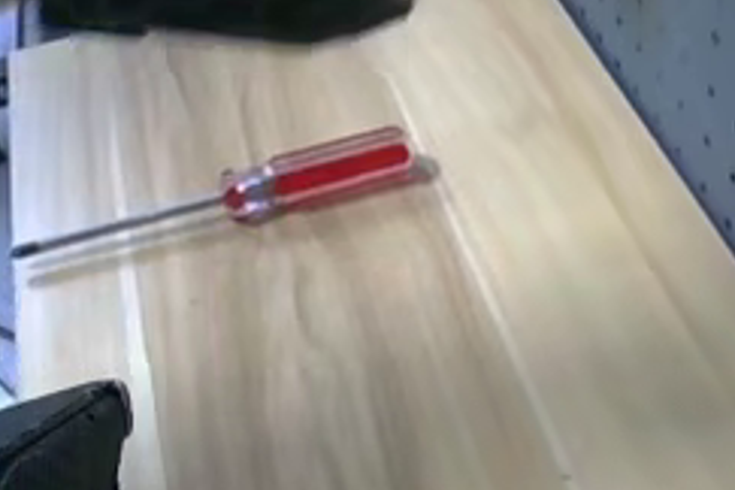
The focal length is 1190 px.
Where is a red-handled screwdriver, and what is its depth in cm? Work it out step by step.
Position in the image: (370, 161)
Opposite edges: (17, 256), (414, 149)
Size in pixels = √((414 − 17)² + (256 − 149)²) = 411 px
Real size ≈ 18.0 cm
Distance from the camera = focal length × real size / size in pixels = 1190 × 18.0 / 411 = 52.1 cm
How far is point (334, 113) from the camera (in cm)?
56.3
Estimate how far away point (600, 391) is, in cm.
42.3
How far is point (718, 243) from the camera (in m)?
0.463
